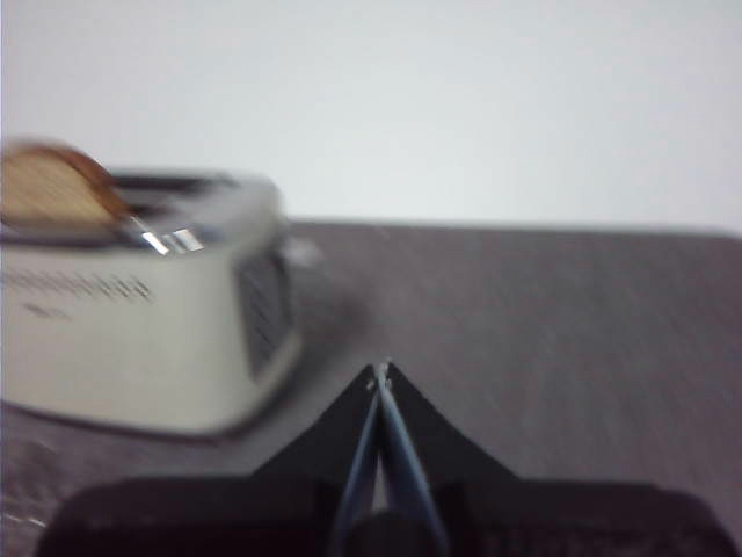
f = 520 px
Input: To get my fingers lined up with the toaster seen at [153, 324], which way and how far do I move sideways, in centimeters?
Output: Left by 15.2 centimeters
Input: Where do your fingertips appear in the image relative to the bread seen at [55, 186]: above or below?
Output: Below
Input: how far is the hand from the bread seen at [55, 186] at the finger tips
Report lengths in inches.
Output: 13.1 inches
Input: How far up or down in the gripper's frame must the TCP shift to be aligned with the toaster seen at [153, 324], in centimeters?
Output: Down by 8.4 centimeters
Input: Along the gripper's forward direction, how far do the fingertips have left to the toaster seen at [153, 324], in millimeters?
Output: 211 millimeters
